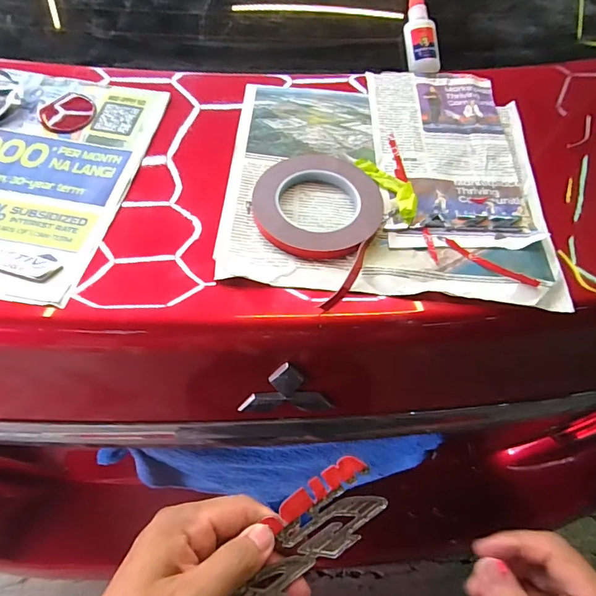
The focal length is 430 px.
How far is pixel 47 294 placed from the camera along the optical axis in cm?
35.8

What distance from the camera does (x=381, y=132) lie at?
0.487m

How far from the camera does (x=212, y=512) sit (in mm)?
260

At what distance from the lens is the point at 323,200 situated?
433 mm

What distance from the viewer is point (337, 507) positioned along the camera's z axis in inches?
10.68

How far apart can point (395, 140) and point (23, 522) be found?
77.7 cm

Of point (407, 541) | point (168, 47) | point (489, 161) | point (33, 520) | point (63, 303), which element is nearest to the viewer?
point (63, 303)

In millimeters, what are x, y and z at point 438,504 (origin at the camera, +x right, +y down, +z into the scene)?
(247, 363, 759)

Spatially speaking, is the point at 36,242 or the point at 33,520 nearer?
the point at 36,242

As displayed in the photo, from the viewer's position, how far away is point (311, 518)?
0.270 meters

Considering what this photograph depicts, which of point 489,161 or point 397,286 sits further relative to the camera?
point 489,161

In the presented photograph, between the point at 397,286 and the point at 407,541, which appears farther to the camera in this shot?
the point at 407,541

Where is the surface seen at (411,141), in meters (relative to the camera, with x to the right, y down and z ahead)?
(0.127, -0.175, 0.483)

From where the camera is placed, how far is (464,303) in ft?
1.228

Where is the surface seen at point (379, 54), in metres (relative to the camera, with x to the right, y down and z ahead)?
(0.106, -0.317, 0.562)

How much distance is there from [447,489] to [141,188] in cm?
69.5

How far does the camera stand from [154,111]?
483 mm

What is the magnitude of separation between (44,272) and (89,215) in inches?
2.77

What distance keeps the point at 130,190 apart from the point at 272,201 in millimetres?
143

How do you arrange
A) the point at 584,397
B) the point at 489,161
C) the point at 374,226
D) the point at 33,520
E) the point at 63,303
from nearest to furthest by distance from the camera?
1. the point at 63,303
2. the point at 374,226
3. the point at 489,161
4. the point at 584,397
5. the point at 33,520

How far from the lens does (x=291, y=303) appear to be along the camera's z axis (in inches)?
14.31

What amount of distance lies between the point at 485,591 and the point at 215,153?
431 mm

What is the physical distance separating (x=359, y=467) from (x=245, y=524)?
0.259 feet
